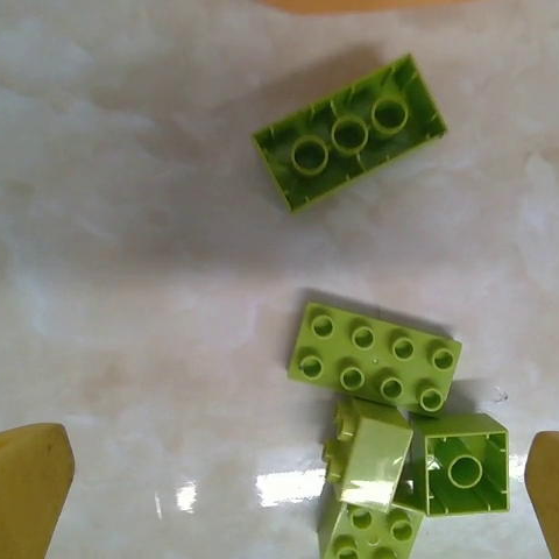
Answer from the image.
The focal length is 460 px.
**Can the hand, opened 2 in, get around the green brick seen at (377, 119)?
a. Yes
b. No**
a

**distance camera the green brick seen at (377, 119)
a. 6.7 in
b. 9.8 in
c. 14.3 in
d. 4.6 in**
a

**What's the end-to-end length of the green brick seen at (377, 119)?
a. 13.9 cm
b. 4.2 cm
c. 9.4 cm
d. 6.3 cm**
d

